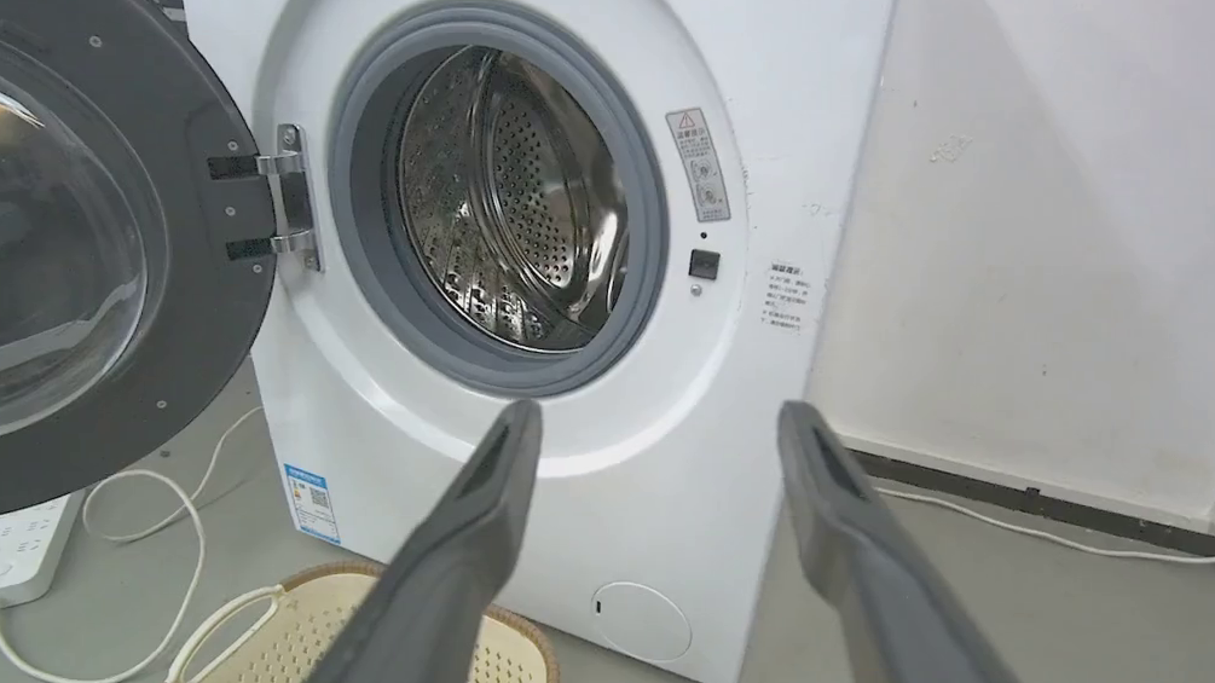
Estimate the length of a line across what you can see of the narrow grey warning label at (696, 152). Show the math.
True size ≈ 8.1 cm
Edge pixels: (683, 109), (718, 220)
Size in pixels = √((718 - 683)² + (220 - 109)²) = 116 px
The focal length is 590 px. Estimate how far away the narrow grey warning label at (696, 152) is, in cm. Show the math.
Distance = focal length · true size / size in pixels = 590 · 8.1 / 116 = 41.2 cm
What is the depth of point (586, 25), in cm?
42.0
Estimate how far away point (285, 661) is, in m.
0.563
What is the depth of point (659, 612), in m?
0.615
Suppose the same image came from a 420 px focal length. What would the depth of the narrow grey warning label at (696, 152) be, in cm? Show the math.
Distance = focal length · true size / size in pixels = 420 · 8.1 / 116 = 29.3 cm
